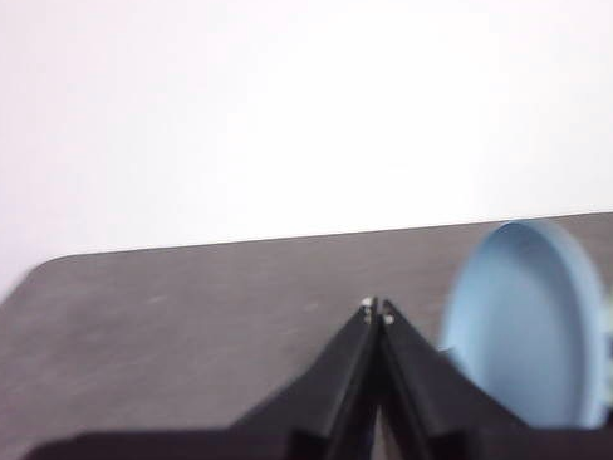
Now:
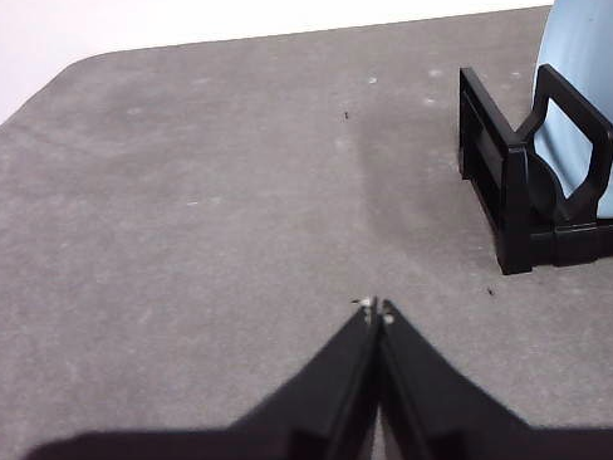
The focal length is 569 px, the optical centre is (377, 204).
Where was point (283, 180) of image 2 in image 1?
hidden
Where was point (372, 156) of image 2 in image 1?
hidden
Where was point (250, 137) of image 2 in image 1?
[200, 373]
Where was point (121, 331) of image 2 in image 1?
out of view
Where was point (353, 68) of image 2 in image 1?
[294, 288]
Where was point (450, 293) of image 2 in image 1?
out of view
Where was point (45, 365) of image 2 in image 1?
out of view
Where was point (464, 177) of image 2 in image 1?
hidden
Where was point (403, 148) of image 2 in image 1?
hidden
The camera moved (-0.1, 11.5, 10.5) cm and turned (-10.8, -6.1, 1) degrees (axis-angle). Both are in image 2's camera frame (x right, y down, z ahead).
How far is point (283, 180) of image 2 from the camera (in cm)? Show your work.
In image 1: hidden, so can't triangulate
Estimated depth: about 42.0 cm
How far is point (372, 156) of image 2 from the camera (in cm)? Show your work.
In image 1: hidden, so can't triangulate
Estimated depth: about 43.7 cm
